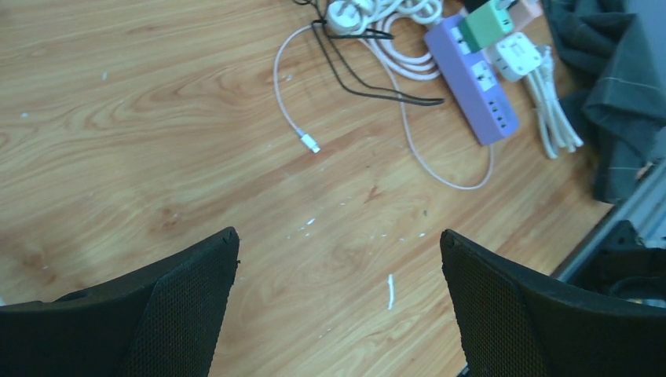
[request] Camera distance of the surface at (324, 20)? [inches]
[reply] 15.0 in
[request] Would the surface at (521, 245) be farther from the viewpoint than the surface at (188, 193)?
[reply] yep
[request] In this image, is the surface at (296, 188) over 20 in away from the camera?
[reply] nope
